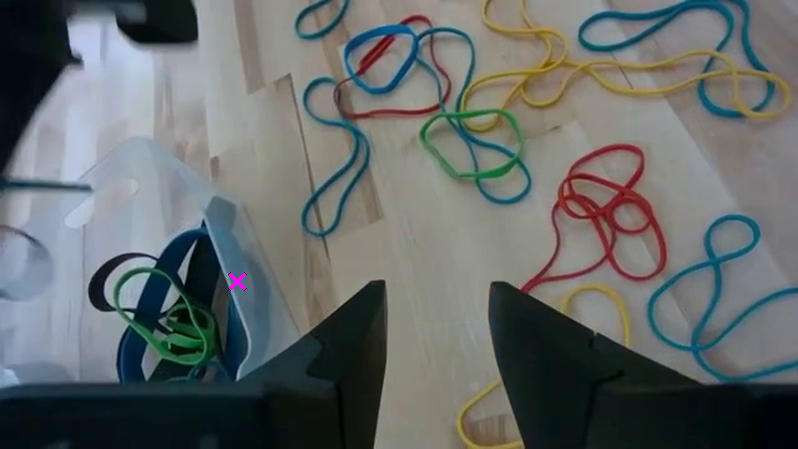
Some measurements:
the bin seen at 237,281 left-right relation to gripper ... left
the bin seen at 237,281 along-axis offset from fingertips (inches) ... 4
